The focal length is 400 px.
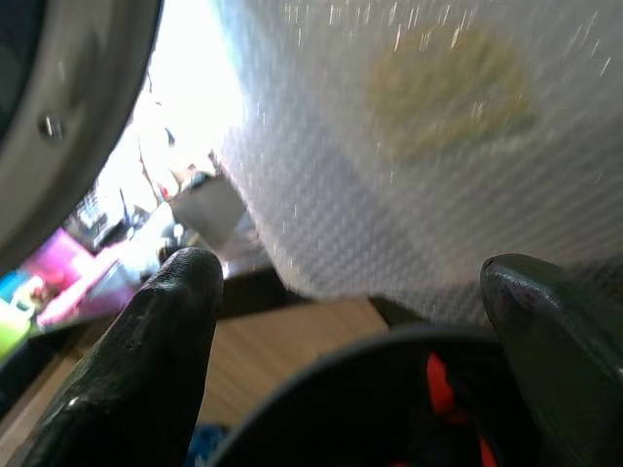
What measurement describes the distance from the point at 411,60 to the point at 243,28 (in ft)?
0.248

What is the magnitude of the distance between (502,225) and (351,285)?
10.3 cm

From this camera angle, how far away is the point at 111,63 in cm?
13.6

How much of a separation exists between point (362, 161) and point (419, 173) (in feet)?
0.094

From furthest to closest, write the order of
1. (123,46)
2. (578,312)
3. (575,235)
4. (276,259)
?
(276,259) > (575,235) > (123,46) > (578,312)

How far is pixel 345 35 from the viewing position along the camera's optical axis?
16.6 cm

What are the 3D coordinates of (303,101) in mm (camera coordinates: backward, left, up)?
(-192, 6, 63)

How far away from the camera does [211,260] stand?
0.324 ft

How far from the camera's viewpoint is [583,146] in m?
0.163

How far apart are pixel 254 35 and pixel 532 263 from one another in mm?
151

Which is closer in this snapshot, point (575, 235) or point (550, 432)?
point (550, 432)

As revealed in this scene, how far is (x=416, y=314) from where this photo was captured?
0.277m

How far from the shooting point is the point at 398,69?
6.52 inches

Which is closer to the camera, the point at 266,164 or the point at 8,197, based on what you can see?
the point at 8,197

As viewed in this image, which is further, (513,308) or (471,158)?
(471,158)

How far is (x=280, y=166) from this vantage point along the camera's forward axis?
0.220 meters

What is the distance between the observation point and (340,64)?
0.174 metres

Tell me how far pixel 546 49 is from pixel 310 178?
121 millimetres

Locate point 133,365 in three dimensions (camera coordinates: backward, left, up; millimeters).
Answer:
(-60, 28, -20)

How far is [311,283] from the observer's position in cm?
27.2

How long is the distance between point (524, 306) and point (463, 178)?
0.117 meters

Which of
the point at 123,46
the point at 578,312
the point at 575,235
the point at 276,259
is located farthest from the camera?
the point at 276,259

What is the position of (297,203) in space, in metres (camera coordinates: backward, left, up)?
(-0.234, 0.010, 0.017)
